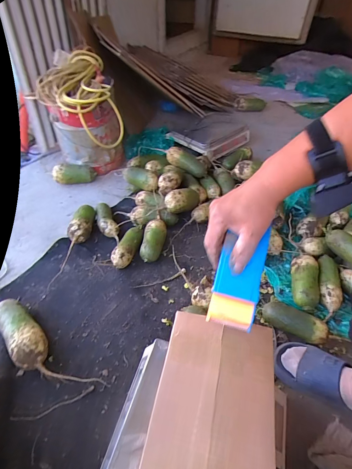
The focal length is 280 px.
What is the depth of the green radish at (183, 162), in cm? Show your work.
Endpoints: (165, 151), (207, 172)
Physical span ≈ 19.2 cm
Apparent span = sqrt((207 - 165)^2 + (172 - 151)^2) = 47 px
Depth = focal length * physical span / apparent span = 280 * 19.2 / 47 = 114.4 cm
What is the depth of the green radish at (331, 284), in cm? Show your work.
Endpoints: (323, 255), (329, 319)
Physical span ≈ 18.3 cm
Apparent span = sqrt((329 - 323)^2 + (319 - 255)^2) = 64 px
Depth = focal length * physical span / apparent span = 280 * 18.3 / 64 = 80.1 cm
